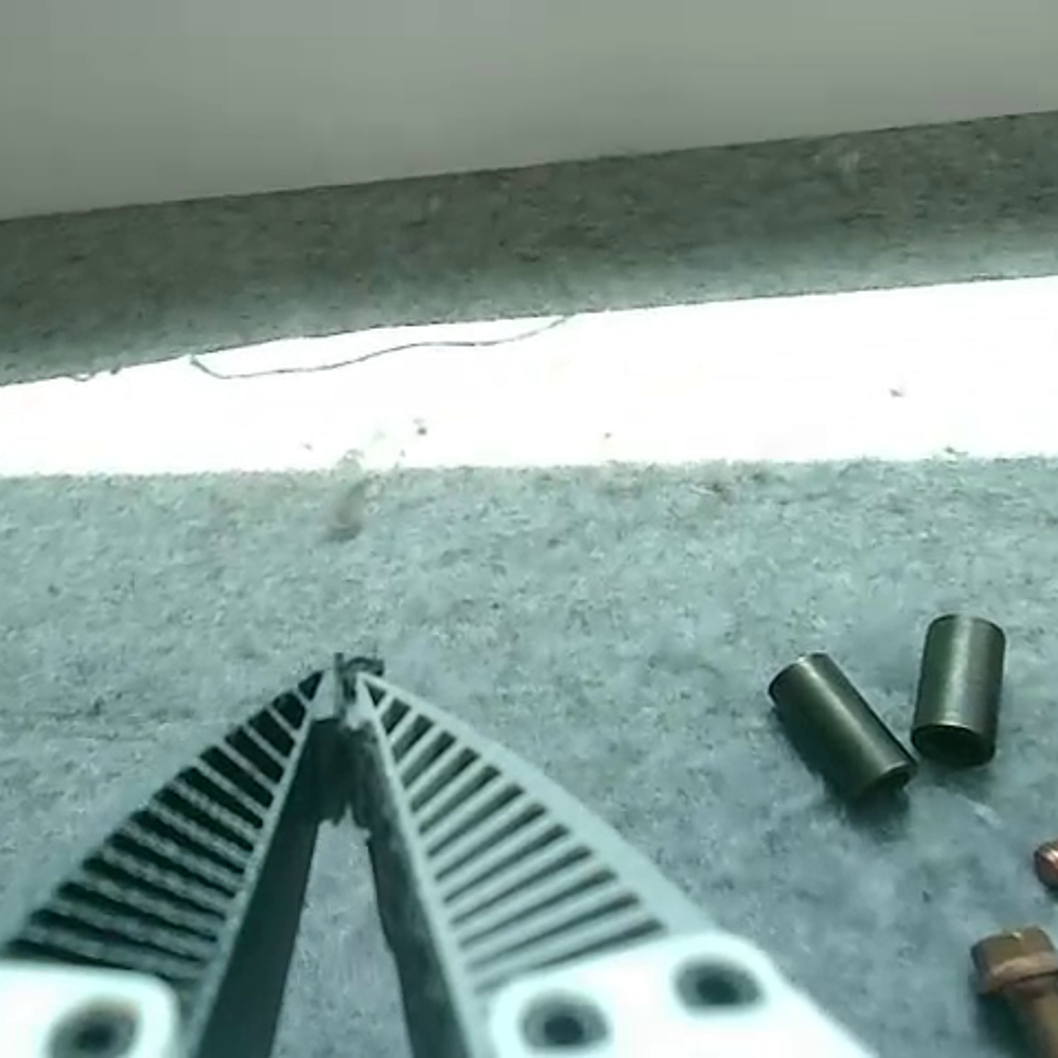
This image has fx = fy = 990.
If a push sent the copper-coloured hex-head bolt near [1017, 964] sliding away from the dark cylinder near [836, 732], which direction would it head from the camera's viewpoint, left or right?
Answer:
Right
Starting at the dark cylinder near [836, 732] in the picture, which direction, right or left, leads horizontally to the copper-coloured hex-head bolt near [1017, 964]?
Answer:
Right
